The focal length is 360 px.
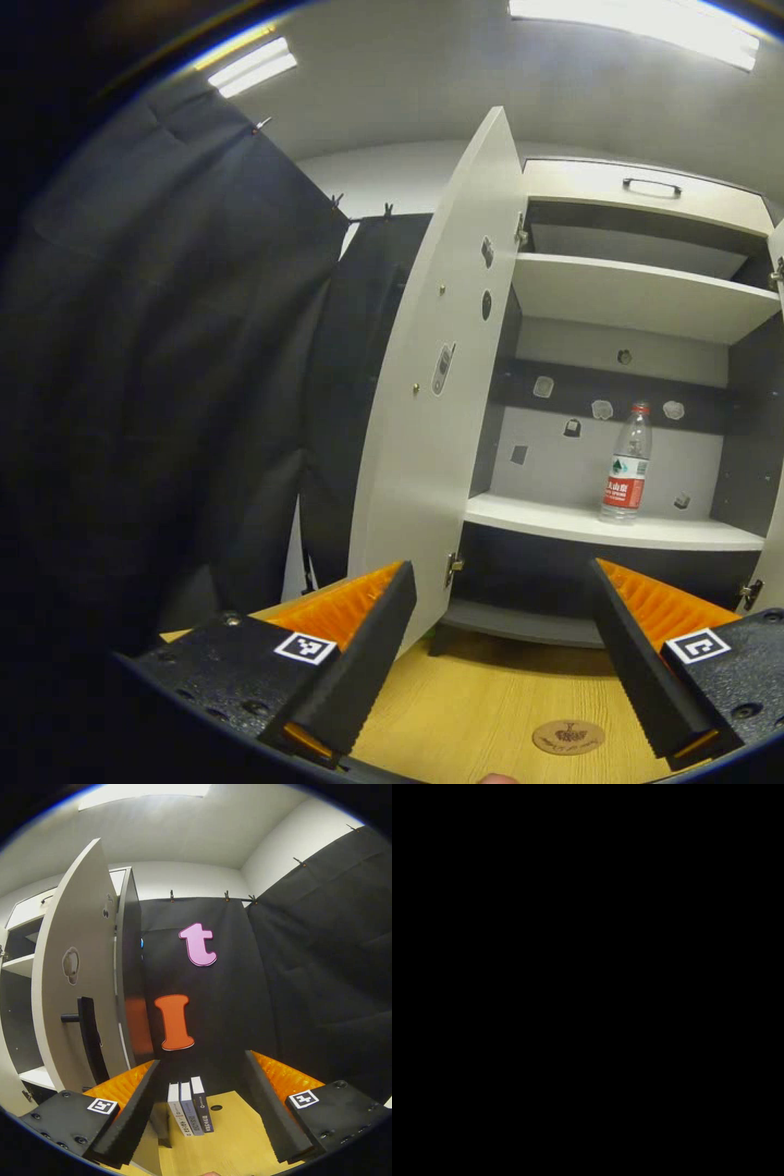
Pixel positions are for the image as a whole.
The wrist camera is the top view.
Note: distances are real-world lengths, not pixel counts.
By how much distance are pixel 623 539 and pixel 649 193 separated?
64.8 centimetres

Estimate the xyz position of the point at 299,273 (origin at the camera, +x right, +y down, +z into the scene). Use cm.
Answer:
(-31.0, -40.1, 100.2)

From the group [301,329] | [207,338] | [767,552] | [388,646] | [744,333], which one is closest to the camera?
[388,646]

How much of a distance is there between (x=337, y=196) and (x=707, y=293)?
51.21 inches

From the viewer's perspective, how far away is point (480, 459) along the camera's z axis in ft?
1.87

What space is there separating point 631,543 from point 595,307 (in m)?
0.48

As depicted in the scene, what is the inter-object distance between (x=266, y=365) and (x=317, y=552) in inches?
25.78

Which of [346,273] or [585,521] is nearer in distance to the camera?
[585,521]

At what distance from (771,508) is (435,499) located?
50.1 centimetres

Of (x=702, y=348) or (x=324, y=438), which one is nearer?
(x=702, y=348)

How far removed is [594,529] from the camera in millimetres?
400

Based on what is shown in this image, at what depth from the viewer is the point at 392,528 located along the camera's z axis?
27.6 centimetres

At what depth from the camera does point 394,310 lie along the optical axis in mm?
1097

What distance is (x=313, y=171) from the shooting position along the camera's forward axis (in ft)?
5.52

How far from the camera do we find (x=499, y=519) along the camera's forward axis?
44.0cm

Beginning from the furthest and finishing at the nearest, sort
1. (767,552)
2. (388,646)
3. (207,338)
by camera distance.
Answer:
(207,338)
(767,552)
(388,646)

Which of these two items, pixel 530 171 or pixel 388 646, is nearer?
pixel 388 646

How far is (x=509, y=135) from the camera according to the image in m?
0.35

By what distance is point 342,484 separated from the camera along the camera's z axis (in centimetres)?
105.8

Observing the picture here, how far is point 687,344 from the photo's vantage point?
1.750ft

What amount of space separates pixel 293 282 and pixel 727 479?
1231 mm

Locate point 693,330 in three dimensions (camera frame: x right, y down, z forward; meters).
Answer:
(0.577, -0.149, 0.485)

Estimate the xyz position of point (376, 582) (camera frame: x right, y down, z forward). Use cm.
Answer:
(-1.3, 8.9, 12.8)
